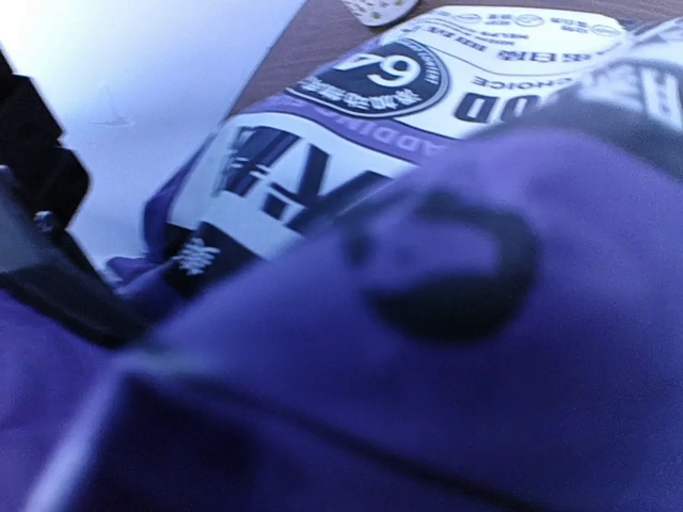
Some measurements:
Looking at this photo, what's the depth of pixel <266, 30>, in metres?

0.585

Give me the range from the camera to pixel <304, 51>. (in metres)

0.471

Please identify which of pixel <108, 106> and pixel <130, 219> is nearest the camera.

pixel <108, 106>

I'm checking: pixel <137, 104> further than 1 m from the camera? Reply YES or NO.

NO

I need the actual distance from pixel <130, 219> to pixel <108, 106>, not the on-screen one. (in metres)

0.200

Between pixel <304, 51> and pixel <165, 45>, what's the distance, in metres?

0.245

